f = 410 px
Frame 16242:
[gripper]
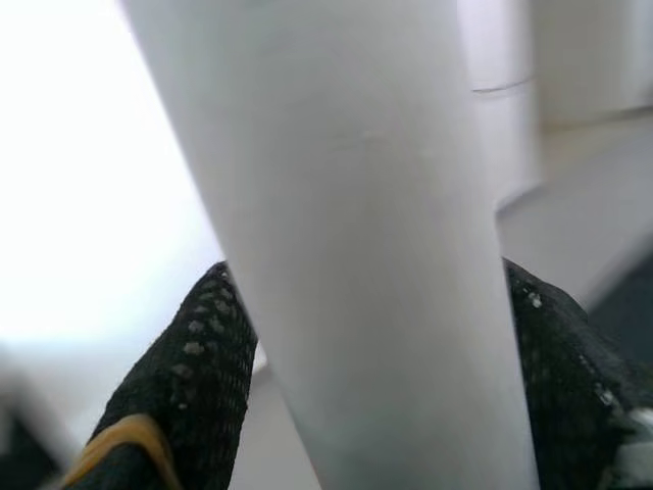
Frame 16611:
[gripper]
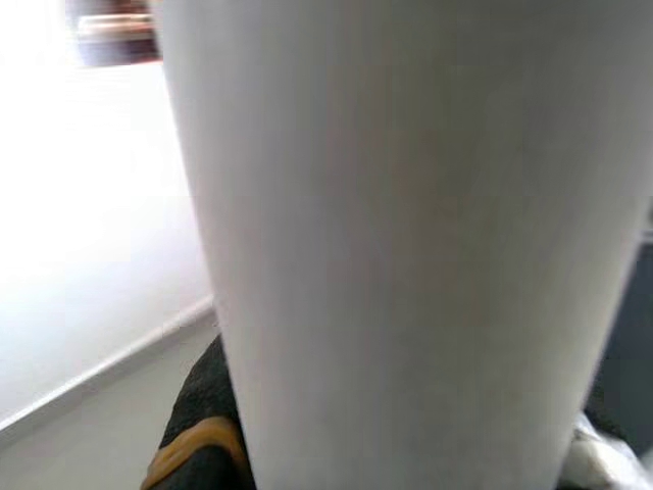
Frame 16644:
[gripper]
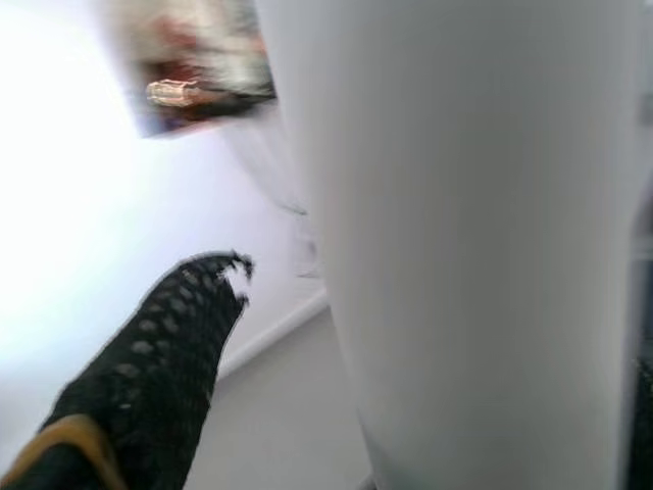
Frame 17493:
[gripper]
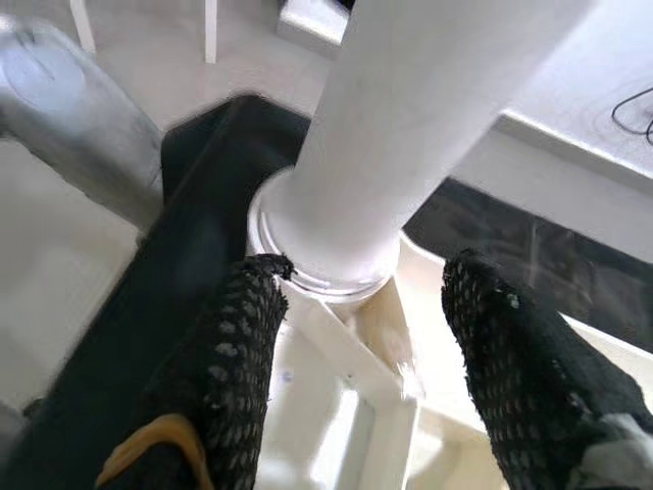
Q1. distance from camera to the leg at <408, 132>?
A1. About 10.5 cm

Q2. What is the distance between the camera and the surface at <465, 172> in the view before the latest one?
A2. About 9.5 cm

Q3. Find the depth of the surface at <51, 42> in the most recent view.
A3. About 27.5 cm

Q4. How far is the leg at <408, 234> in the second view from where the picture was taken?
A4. About 4.0 cm

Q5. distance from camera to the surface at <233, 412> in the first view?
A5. About 6.2 cm

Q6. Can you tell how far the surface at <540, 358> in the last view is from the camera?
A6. About 6.2 cm

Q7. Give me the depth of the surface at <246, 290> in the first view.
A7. About 6.7 cm

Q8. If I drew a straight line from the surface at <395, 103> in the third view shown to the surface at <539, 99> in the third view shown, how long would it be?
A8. About 3.1 cm

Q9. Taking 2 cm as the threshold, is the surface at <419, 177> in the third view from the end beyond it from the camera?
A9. Yes

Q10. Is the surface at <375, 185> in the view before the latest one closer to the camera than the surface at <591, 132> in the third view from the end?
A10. No

